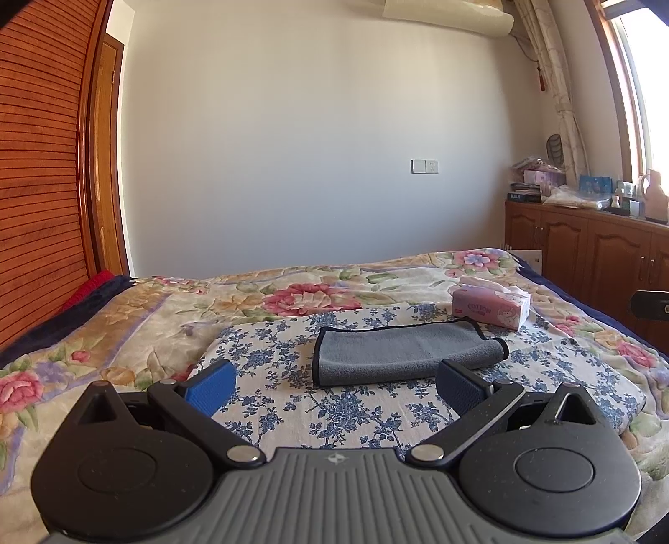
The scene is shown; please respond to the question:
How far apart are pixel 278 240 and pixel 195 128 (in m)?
0.892

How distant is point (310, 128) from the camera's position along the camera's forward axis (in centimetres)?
163.5

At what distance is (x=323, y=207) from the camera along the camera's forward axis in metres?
1.786

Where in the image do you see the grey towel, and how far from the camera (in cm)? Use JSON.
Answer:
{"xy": [403, 351], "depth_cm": 49.4}

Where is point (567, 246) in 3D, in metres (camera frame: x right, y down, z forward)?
(1.187, -0.224, 1.281)

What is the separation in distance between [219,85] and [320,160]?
816 mm

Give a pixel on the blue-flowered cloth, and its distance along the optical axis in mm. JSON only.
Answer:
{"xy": [355, 412], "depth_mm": 364}

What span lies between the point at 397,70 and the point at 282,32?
760mm

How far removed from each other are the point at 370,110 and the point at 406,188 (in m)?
0.531

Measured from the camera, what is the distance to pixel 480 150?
172.1 centimetres

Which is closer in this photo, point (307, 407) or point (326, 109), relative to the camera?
point (307, 407)

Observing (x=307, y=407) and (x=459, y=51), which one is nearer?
(x=307, y=407)

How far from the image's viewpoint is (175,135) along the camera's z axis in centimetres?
156.0

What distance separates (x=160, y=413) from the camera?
7.8cm

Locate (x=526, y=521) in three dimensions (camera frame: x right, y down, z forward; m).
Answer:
(0.033, 0.040, 0.035)

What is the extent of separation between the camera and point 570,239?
125.1 centimetres

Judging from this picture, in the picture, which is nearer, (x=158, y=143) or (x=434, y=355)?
(x=434, y=355)

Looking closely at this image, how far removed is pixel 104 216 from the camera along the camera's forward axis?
145.7cm

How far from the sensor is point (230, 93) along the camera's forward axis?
4.981 ft
